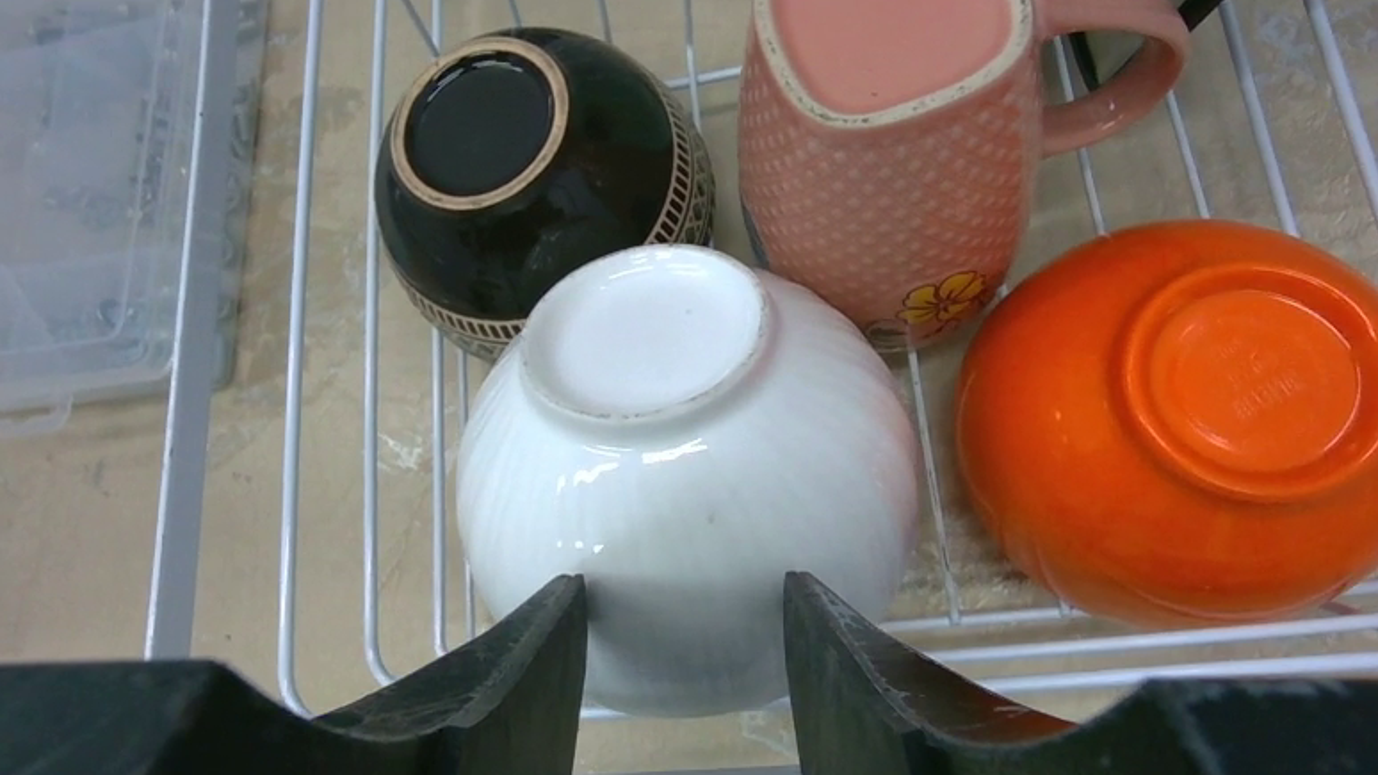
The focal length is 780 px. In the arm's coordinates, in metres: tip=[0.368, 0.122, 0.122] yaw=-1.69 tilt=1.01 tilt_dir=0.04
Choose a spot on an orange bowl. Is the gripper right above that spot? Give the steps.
Orange bowl: pixel (1200, 396)
Going straight down, the gripper lands at: (685, 587)
Gap right in the picture: about 0.104 m
Gap up in the picture: about 0.038 m
Picture right, in the arm's axes = (cos(yaw), sin(yaw)) = (cos(-1.69), sin(-1.69)) = (-0.119, -0.993)
Picture up, in the arm's axes = (-sin(yaw), cos(yaw)) = (0.993, -0.119)
Move = gap right * picture right + gap up * picture up = 0.104 * (-0.119, -0.993) + 0.038 * (0.993, -0.119) = (0.025, -0.108) m
New position = tip + move = (0.368, 0.122) + (0.025, -0.108) = (0.393, 0.014) m
Distance to move = sqrt(0.025^2 + (-0.108)^2) = 0.111 m
Lined up (within 0.02 m)? 0.111 >= 0.02, so no
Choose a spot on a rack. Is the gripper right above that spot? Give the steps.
Rack: pixel (1026, 644)
Going straight down, the gripper lands at: (685, 587)
Gap right in the picture: about 0.076 m
Gap up in the picture: about -0.016 m
Picture right, in the arm's axes = (cos(yaw), sin(yaw)) = (cos(-1.69), sin(-1.69)) = (-0.119, -0.993)
Picture up, in the arm's axes = (-sin(yaw), cos(yaw)) = (0.993, -0.119)
Move = gap right * picture right + gap up * picture up = 0.076 * (-0.119, -0.993) + (-0.016) * (0.993, -0.119) = (-0.025, -0.074) m
New position = tip + move = (0.368, 0.122) + (-0.025, -0.074) = (0.343, 0.048) m
Distance to move = sqrt((-0.025)^2 + (-0.074)^2) = 0.078 m
Lined up (within 0.02 m)? 0.078 >= 0.02, so no
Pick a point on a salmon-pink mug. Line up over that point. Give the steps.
Salmon-pink mug: pixel (901, 123)
Going straight down, the gripper lands at: (685, 587)
Gap right in the picture: about 0.045 m
Gap up in the picture: about 0.080 m
Picture right, in the arm's axes = (cos(yaw), sin(yaw)) = (cos(-1.69), sin(-1.69)) = (-0.119, -0.993)
Picture up, in the arm's axes = (-sin(yaw), cos(yaw)) = (0.993, -0.119)
Move = gap right * picture right + gap up * picture up = 0.045 * (-0.119, -0.993) + 0.080 * (0.993, -0.119) = (0.074, -0.054) m
New position = tip + move = (0.368, 0.122) + (0.074, -0.054) = (0.442, 0.068) m
Distance to move = sqrt(0.074^2 + (-0.054)^2) = 0.092 m
Lined up before the move (within 0.02 m)? 0.092 >= 0.02, so no
